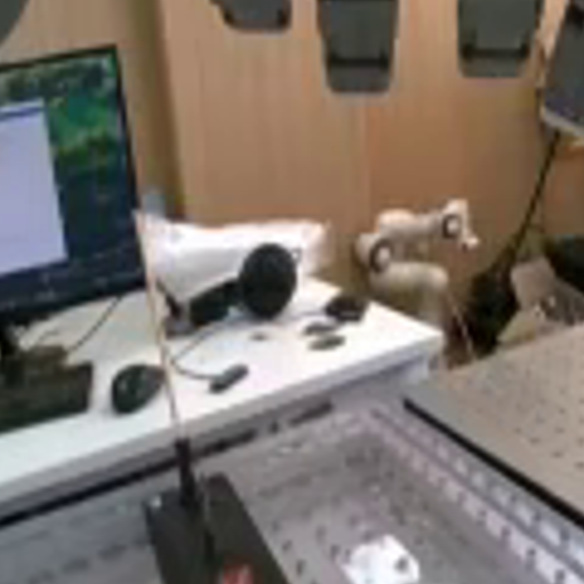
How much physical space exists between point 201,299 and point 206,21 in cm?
158.8

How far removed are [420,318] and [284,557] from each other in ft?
8.127

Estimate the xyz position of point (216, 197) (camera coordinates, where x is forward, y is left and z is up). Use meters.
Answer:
(2.638, 0.295, 0.280)

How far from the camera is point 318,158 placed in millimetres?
2811

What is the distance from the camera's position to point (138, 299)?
1.472m

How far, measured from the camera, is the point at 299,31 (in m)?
2.750

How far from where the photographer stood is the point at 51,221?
112.1 cm

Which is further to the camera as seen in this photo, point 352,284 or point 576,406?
point 352,284

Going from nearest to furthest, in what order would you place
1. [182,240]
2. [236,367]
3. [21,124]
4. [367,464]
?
[367,464] → [236,367] → [21,124] → [182,240]

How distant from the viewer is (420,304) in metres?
2.845

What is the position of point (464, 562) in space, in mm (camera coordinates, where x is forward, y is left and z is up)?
(396, -104, -123)

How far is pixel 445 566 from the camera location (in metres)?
0.395

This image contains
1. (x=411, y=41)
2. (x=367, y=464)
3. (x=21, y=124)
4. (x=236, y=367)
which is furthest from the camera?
(x=411, y=41)

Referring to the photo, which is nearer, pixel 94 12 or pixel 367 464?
pixel 367 464

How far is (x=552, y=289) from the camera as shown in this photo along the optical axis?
2.655 metres

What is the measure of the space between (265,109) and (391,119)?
0.630 metres

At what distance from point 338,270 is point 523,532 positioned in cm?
246.3

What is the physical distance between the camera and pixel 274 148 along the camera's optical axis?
2.723 metres

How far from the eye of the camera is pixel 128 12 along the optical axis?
2730 mm

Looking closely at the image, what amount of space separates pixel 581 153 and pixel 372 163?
0.992 metres

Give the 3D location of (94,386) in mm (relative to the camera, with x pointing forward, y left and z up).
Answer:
(1033, 303, -111)

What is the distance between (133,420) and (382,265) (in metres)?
1.945

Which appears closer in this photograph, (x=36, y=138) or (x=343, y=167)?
(x=36, y=138)
